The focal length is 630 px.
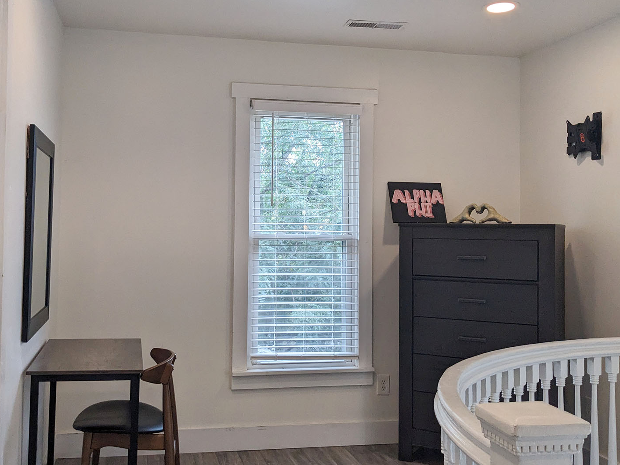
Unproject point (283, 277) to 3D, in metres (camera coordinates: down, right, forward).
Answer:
(0.28, -0.17, 3.93)

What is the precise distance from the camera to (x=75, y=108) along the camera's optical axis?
3641 mm

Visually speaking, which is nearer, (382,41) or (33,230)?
(33,230)

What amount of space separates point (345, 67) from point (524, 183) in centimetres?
143

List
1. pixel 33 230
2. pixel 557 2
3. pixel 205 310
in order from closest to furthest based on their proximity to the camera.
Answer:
pixel 33 230, pixel 557 2, pixel 205 310

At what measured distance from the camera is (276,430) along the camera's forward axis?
12.8 feet

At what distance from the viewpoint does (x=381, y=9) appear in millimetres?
3345

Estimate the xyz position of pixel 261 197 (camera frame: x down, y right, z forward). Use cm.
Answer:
(-21, -30, 390)

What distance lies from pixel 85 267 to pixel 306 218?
136 centimetres

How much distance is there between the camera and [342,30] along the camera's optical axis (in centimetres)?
371

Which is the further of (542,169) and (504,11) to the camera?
(542,169)

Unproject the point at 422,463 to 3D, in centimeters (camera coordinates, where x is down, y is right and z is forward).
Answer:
(134, 66, 371)

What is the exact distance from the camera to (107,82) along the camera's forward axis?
12.1 feet

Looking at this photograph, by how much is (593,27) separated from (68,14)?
116 inches

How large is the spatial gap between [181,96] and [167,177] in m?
0.50

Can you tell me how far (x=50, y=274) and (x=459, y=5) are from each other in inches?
99.3

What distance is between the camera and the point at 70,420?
142 inches

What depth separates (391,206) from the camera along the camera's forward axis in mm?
4068

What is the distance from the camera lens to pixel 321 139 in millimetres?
3982

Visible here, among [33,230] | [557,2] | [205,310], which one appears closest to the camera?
[33,230]

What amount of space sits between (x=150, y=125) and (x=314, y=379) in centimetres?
185

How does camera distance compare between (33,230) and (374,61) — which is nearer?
(33,230)

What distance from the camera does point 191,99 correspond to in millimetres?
3808
